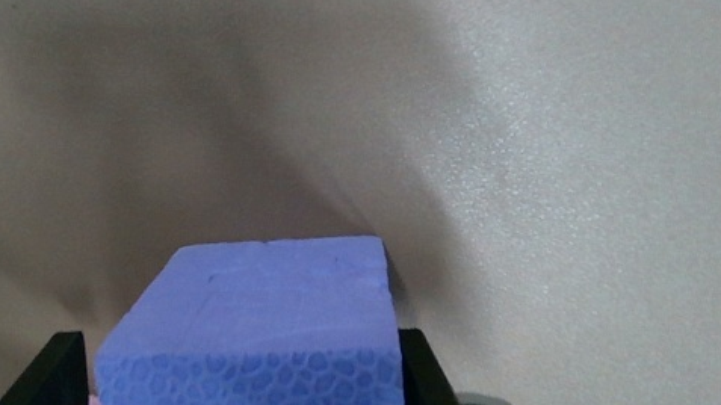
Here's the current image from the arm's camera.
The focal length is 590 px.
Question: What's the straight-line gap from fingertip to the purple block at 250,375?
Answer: I estimate 6.1 centimetres.

